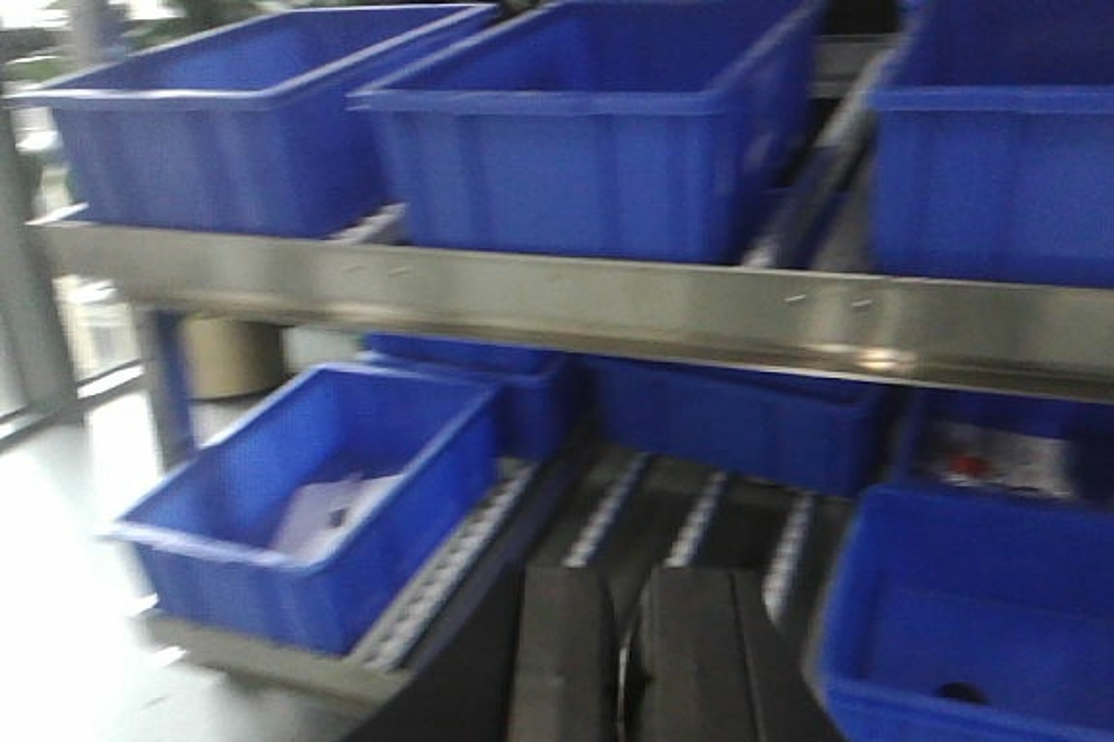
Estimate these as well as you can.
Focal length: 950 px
Q: 4 feet of clearance, enough for the blue crate located at (363, 421)?
1. No
2. Yes
A: 2
